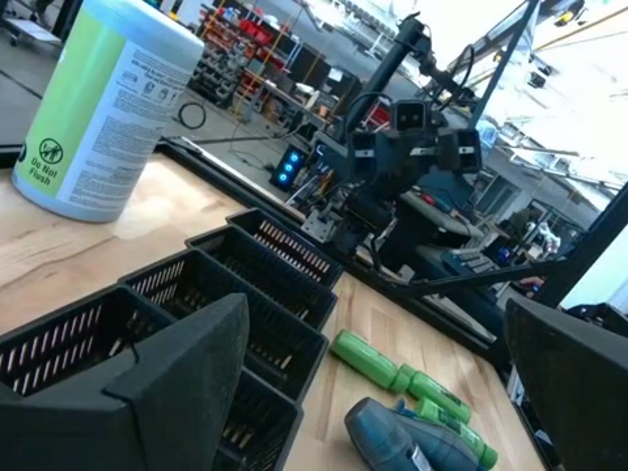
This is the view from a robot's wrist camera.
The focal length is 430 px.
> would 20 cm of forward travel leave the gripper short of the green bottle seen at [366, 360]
Yes.
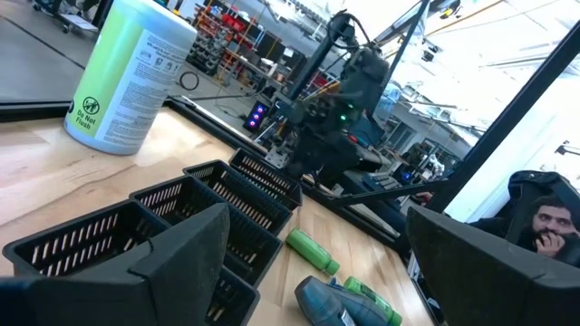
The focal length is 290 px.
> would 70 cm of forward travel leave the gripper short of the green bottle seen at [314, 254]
No.
